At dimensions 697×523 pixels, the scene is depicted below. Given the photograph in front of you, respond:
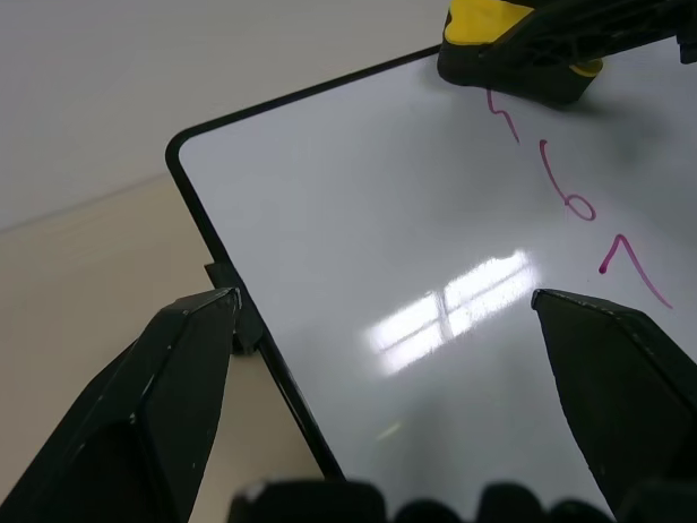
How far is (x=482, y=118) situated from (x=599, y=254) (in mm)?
81

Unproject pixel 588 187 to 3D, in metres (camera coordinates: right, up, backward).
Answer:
(0.107, 0.033, -0.197)

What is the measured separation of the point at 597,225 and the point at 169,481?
187 mm

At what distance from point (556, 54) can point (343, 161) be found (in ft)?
0.319

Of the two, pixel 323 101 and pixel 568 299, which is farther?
pixel 323 101

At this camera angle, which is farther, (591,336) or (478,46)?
(478,46)

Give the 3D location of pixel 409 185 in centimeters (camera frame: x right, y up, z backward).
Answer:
(2.6, 3.3, -19.1)

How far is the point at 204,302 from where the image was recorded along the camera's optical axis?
8.6 centimetres

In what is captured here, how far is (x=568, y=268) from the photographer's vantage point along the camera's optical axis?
0.177m

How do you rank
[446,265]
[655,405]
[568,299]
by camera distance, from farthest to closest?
[446,265] → [568,299] → [655,405]

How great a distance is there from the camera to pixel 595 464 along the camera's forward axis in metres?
0.080

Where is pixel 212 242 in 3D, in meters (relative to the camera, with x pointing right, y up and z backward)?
(-0.052, 0.007, -0.170)

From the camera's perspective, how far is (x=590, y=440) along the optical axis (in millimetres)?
82

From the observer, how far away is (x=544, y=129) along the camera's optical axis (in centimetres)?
20.9

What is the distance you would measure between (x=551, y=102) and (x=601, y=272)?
0.090 metres

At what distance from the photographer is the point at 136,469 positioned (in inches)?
2.45

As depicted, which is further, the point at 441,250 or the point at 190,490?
the point at 441,250

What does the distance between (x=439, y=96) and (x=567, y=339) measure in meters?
0.155

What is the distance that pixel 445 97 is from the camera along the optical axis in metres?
0.214

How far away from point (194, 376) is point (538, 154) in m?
0.184

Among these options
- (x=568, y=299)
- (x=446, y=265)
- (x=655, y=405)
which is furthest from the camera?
(x=446, y=265)

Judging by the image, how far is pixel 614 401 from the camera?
74 mm

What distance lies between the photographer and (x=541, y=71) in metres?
0.197
